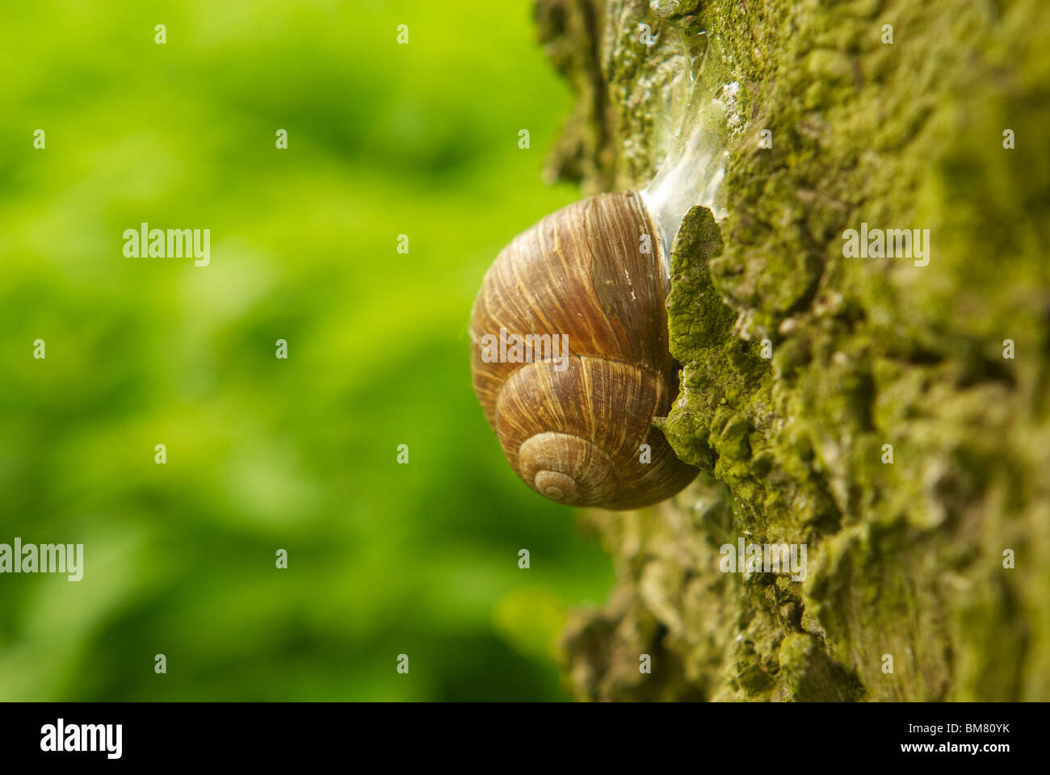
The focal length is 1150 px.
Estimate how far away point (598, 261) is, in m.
0.139
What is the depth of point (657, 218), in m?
0.145
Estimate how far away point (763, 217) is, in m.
0.123
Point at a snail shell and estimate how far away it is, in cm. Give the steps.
Location: (602, 358)
Opposite edges: (574, 204), (594, 503)
Span in pixels = sqrt((594 - 574)^2 + (503 - 204)^2) = 300 px
True span ≈ 3.7 cm
Distance = focal length * true span / span in pixels = 1150 * 3.7 / 300 = 14.2 cm
